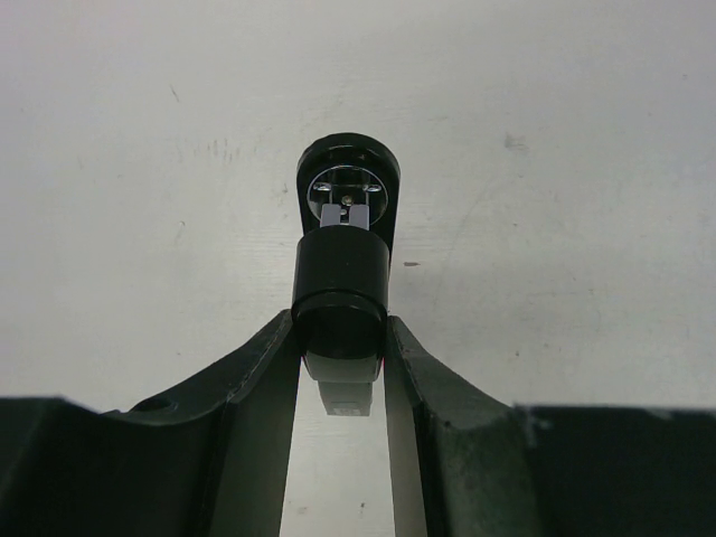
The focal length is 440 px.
Input: How far off is pixel (163, 66) from whoever took this picture?
Output: roughly 15.4 inches
Input: Tell me the distance between the camera and pixel (260, 294).
Output: roughly 15.0 inches
Input: From where this photo was taken, how far away is pixel (132, 115)?
Output: roughly 15.5 inches
Input: Measure how far pixel (260, 294) and pixel (163, 66) are from each other.
Output: roughly 8.8 inches
Input: What's the depth of pixel (434, 135) in this frame?
Output: roughly 14.4 inches
